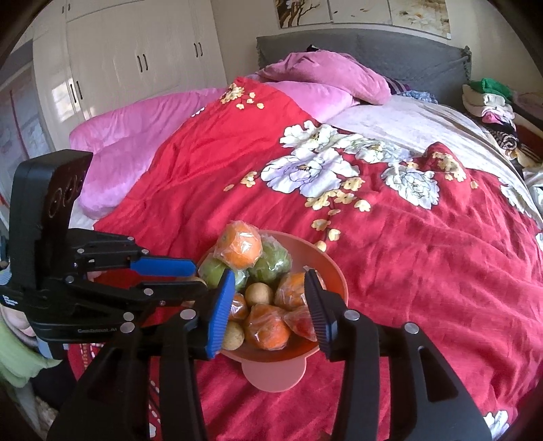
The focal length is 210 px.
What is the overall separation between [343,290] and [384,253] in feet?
0.227

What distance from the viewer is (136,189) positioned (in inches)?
14.21

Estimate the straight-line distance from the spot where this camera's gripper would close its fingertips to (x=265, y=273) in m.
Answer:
0.056

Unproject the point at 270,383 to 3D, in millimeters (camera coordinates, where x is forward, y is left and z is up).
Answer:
(116, -1, -114)

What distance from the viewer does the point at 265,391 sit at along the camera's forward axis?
11.8cm

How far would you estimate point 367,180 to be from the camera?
0.290 m

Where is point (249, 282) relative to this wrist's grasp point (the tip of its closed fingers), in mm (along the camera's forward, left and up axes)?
(63, 19, -19)

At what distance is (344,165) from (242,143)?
0.213m

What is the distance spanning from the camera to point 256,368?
12.6 cm

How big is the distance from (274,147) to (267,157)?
61 millimetres

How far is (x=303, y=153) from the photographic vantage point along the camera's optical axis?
0.387m

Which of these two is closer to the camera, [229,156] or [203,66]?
[229,156]

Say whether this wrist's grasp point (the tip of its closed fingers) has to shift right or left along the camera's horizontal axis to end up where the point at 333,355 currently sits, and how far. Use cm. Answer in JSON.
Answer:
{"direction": "right", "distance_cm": 2.2}

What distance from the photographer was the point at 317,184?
29.5cm

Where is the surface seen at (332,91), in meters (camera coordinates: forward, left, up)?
(0.619, -0.229, 0.480)

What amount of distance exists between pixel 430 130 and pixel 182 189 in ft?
2.611

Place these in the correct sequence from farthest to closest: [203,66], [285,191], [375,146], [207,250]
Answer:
[203,66] → [375,146] → [285,191] → [207,250]

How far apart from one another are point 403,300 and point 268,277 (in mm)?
129

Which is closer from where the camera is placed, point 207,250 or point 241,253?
point 241,253

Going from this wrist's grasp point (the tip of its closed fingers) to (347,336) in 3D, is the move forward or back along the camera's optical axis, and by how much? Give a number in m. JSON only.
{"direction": "back", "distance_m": 0.062}

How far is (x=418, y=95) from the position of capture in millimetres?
1049

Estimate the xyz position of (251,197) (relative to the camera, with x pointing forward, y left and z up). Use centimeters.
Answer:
(29.4, 2.5, 3.7)

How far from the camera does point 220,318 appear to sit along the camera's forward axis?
8.8 cm

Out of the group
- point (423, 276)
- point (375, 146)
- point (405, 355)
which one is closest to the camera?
point (405, 355)

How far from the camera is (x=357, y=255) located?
198 millimetres

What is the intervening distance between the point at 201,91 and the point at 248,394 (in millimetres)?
622

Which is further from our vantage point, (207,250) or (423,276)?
(207,250)
